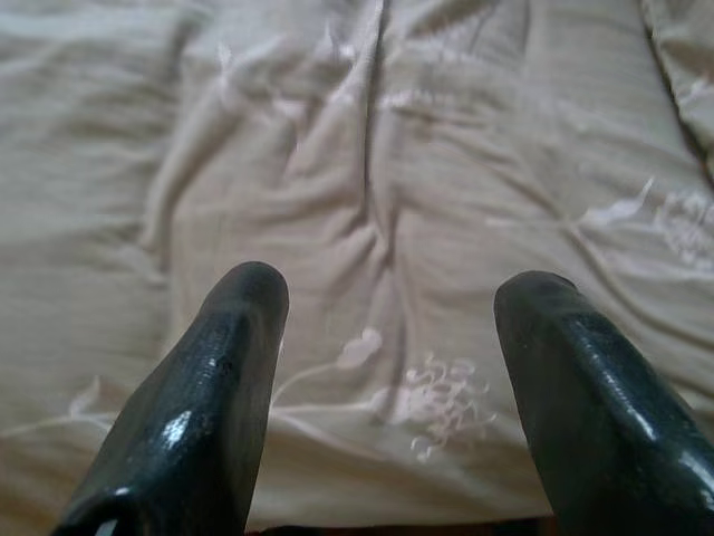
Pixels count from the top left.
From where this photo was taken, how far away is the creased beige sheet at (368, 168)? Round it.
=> 31 centimetres or so.
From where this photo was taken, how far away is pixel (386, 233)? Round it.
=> 30 centimetres or so.
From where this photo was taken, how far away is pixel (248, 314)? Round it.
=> 8 centimetres or so.
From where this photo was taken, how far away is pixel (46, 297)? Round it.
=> 24 centimetres or so.
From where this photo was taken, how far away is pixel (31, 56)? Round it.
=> 28 centimetres or so.
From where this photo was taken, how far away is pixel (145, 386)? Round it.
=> 6 centimetres or so.
